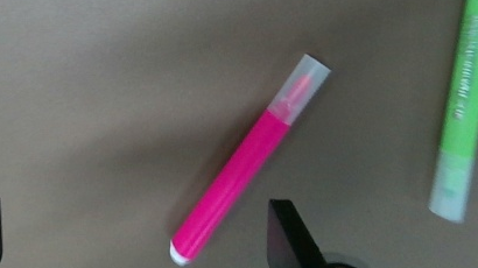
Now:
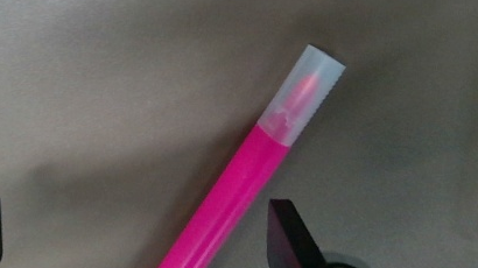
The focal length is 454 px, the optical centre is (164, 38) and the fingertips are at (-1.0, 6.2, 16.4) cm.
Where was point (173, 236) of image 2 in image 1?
[205, 186]
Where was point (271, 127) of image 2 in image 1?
[277, 111]
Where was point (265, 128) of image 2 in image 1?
[272, 112]
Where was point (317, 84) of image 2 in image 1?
[310, 81]
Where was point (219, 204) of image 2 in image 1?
[239, 165]
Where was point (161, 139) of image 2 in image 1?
[196, 118]
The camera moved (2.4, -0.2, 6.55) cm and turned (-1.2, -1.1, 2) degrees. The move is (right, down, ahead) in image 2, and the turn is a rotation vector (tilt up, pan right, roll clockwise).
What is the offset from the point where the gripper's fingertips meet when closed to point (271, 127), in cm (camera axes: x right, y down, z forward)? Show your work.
Same point in image 1: (277, 111)
Lens distortion: small
Corrected for the turn = (277, 111) rotated by (1.2, 1.1, -2) degrees = (288, 97)
Parallax in y = 97 - 127 = -30 px
Pixels from centre = 97 - 38 = 59 px
Depth = (focal length * move down - pixels from centre * move ahead) / parallax = (454 * (-0.2) - 59 * 6.55) / (-30) = (-90.8 - 386.45) / (-30) = -477.25 / (-30) = 15.9 cm
Right of the camera = (x - centre x) * depth / focal length = (271 - 164) * 15.9 / 454 = 3.7 cm
Down from the camera = (y - centre y) * depth / focal length = (127 - 38) * 15.9 / 454 = 3.1 cm
From the fingertips = (right, down, depth) - fingertips = (3.7, 3.1, 15.9) - (-1.0, 6.2, 16.4) = (4.7, -3.1, -0.5) cm
Between the fingers? no
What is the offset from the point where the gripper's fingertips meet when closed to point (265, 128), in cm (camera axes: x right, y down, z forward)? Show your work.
Same point in image 1: (272, 112)
Lens distortion: small
Corrected for the turn = (272, 112) rotated by (1.2, 1.1, -2) degrees = (283, 99)
Parallax in y = 99 - 128 = -29 px
Pixels from centre = 99 - 38 = 61 px
Depth = (focal length * move down - pixels from centre * move ahead) / parallax = (454 * (-0.2) - 61 * 6.55) / (-29) = (-90.8 - 399.55) / (-29) = -490.35 / (-29) = 16.9 cm
Right of the camera = (x - centre x) * depth / focal length = (265 - 164) * 16.9 / 454 = 3.8 cm
Down from the camera = (y - centre y) * depth / focal length = (128 - 38) * 16.9 / 454 = 3.4 cm
From the fingertips = (right, down, depth) - fingertips = (3.8, 3.4, 16.9) - (-1.0, 6.2, 16.4) = (4.8, -2.8, 0.5) cm
Between the fingers? no
